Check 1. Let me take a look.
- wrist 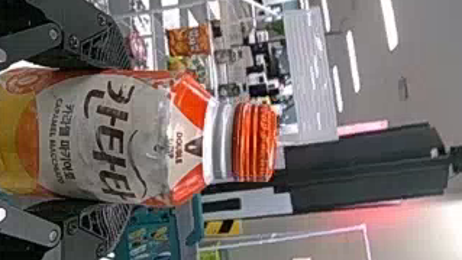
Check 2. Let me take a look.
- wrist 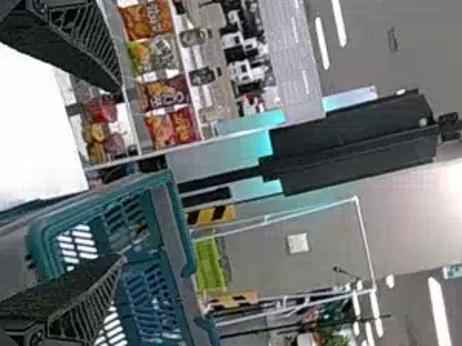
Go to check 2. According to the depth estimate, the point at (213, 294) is 7.9 ft from the camera.
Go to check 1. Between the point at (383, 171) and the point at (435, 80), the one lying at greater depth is the point at (435, 80).
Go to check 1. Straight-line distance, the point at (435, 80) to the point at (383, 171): 8.0 ft.
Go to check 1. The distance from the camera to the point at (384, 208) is 6.6 ft.
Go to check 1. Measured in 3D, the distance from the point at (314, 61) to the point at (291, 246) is 4.2 ft.
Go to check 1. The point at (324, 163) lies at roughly 4.6 ft from the camera.
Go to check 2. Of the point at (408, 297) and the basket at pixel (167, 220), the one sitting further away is the point at (408, 297).
